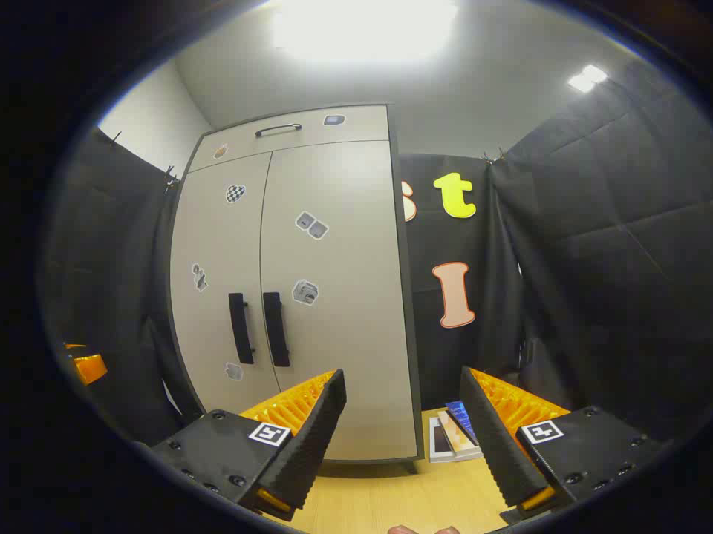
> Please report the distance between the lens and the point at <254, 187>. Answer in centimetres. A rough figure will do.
44 centimetres.
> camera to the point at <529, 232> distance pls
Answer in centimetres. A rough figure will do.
77 centimetres.
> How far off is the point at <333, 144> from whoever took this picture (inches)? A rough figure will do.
17 inches.
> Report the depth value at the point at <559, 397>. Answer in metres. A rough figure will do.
0.53 metres.
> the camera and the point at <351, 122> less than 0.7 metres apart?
Yes.
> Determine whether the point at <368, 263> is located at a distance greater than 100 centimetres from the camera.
No.
